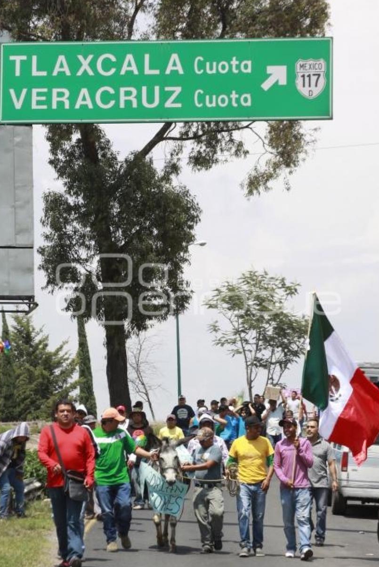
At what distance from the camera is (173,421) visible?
22661 mm

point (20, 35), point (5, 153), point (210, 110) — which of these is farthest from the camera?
point (20, 35)

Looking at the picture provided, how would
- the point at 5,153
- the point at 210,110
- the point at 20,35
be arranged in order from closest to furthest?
the point at 210,110
the point at 5,153
the point at 20,35

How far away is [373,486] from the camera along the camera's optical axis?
2092 cm

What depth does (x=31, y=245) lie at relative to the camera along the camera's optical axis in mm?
25049

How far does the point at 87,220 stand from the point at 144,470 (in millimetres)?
14337

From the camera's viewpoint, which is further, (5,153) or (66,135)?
(66,135)

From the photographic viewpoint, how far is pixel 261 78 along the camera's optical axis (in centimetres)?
1435

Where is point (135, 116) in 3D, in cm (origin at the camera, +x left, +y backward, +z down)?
(63, -1440, -195)

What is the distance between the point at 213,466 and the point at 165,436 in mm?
1564

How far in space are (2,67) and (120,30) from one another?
15107 millimetres

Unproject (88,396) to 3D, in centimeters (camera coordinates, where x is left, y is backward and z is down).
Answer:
(546, -6660, 611)

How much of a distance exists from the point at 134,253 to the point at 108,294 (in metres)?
1.18

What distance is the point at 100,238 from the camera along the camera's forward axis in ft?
99.0

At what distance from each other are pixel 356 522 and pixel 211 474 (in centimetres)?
545

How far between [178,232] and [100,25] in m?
5.55

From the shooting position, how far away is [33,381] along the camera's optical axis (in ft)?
242

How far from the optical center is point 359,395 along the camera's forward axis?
49.6 feet

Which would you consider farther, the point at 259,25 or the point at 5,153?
the point at 259,25

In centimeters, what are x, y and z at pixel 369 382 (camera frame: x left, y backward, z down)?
(-223, -1524, 123)

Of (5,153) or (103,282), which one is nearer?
(5,153)

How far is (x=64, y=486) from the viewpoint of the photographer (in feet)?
45.0

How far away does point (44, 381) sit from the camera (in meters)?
73.3
